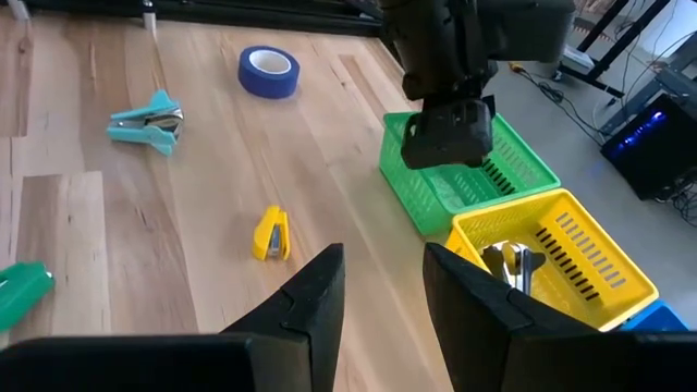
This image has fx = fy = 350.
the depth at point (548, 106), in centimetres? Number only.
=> 276.0
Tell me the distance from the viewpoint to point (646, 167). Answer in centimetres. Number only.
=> 226.2
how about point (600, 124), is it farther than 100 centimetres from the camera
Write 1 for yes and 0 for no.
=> 1
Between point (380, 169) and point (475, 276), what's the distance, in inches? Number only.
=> 10.8
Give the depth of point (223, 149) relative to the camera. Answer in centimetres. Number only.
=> 30.9
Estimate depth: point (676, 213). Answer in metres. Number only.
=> 2.291
